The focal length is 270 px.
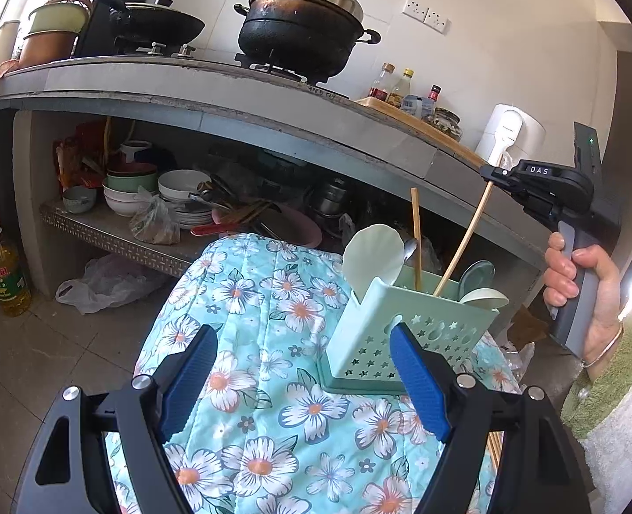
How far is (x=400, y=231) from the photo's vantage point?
27.25 inches

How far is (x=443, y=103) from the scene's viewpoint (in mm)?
789

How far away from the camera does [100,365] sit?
55.2 cm

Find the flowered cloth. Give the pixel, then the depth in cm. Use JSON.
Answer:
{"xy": [268, 375], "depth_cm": 25.3}

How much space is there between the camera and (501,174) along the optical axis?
234mm

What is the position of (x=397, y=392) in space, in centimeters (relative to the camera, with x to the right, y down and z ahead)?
(10.2, 16.6, 29.1)

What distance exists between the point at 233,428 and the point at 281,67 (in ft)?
2.174

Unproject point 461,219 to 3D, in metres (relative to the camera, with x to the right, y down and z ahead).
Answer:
(0.276, -0.071, 0.453)

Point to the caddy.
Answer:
[408,331]

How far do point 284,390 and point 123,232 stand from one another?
57.0 cm

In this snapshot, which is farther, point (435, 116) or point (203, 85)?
point (435, 116)

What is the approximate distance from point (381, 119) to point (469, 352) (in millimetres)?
340

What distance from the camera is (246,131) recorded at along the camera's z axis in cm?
38.3

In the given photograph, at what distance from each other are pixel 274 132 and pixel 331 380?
0.349 m

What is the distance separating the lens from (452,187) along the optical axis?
0.393 meters

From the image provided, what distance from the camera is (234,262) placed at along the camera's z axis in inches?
15.64

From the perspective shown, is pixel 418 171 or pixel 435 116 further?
pixel 435 116

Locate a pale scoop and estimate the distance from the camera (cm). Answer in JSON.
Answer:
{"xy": [373, 254], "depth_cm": 26.5}

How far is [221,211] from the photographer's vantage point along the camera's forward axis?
60.3cm

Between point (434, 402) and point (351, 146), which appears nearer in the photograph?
point (434, 402)
